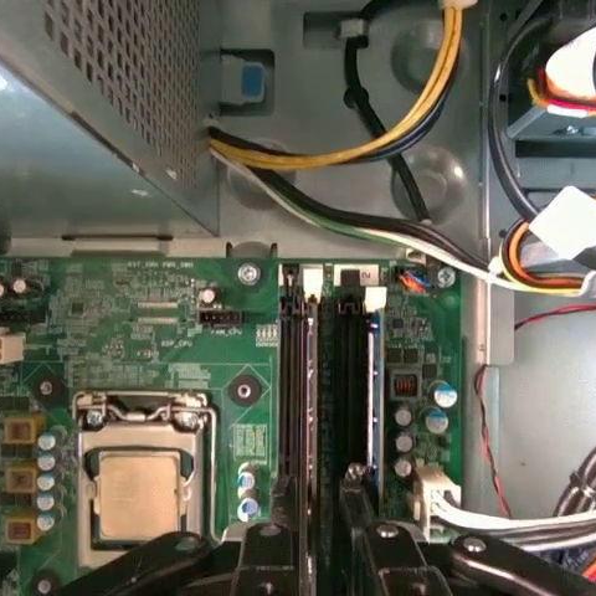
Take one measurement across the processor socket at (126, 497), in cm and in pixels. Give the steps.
Actual size ≈ 3.1 cm
Edges: (97, 497), (181, 497)
Size in pixels = 181 - 97 = 84 px
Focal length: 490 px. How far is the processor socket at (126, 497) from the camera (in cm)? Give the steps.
Depth = focal length × actual size / size in pixels = 490 × 3.1 / 84 = 18.1 cm
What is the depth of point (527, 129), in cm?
17.8
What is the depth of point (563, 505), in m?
0.14
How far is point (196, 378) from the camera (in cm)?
18.6
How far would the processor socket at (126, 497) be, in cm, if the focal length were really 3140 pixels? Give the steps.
Depth = focal length × actual size / size in pixels = 3140 × 3.1 / 84 = 115.9 cm
